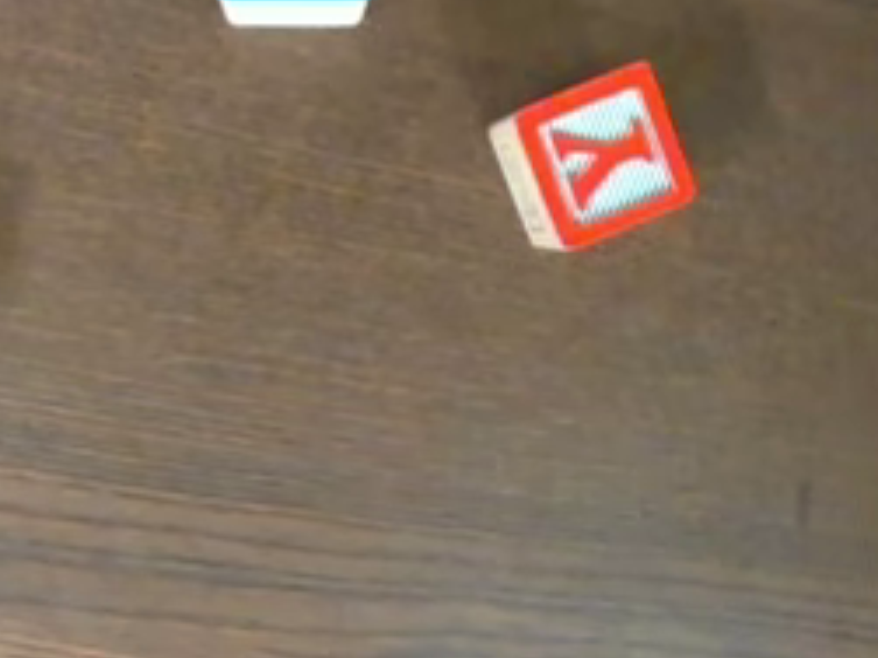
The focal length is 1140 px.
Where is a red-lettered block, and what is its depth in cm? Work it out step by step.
Position in the image: (592, 155)
Edge pixels: (566, 88), (620, 232)
Size in pixels = sqrt((620 - 566)^2 + (232 - 88)^2) = 154 px
True size: about 3.1 cm
Distance from the camera = focal length * true size / size in pixels = 1140 * 3.1 / 154 = 22.9 cm
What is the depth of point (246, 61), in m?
0.251
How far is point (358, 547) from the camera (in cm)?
26.4
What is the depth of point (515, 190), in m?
0.250
